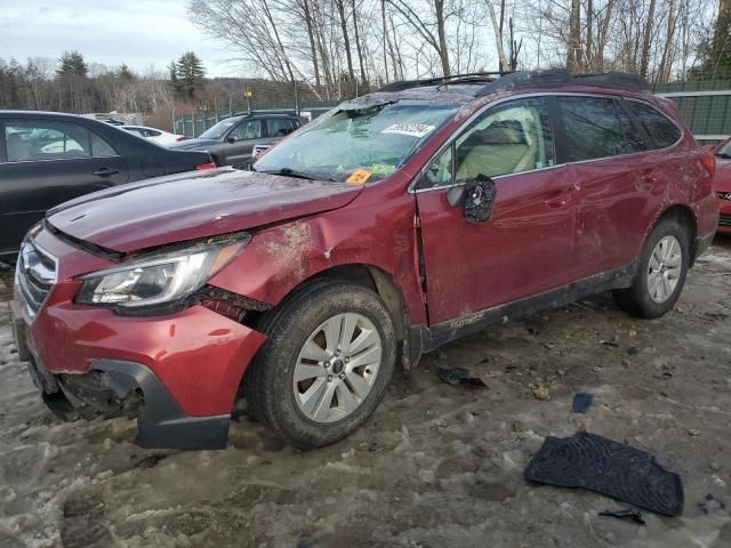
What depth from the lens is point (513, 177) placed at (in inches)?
129

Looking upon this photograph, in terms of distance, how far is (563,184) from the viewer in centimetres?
350

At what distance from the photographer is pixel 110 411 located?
2342mm

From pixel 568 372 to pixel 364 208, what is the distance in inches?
70.0

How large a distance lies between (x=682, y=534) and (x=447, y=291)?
4.77 feet

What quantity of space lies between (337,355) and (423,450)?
0.61 metres

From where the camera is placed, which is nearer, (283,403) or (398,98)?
(283,403)

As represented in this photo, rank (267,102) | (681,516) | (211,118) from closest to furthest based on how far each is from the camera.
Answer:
1. (681,516)
2. (267,102)
3. (211,118)

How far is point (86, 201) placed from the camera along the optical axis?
10.0ft

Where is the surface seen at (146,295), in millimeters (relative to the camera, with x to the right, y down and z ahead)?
(-843, 81, 2229)

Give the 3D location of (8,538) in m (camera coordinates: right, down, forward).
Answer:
(-1.36, 1.00, 2.20)

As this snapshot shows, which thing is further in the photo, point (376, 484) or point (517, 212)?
point (517, 212)

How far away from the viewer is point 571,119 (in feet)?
12.1

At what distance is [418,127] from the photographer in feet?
10.4

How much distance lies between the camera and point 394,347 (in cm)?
290

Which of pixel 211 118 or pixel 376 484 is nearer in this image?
pixel 376 484

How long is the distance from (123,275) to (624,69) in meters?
17.5

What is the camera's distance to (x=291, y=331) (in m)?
2.44

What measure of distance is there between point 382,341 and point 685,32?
18.2 m

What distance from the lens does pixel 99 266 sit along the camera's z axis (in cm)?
226

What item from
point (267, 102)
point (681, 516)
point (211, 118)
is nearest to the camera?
point (681, 516)

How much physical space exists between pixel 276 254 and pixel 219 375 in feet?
1.77

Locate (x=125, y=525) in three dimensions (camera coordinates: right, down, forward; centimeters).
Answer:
(-94, 98, 226)
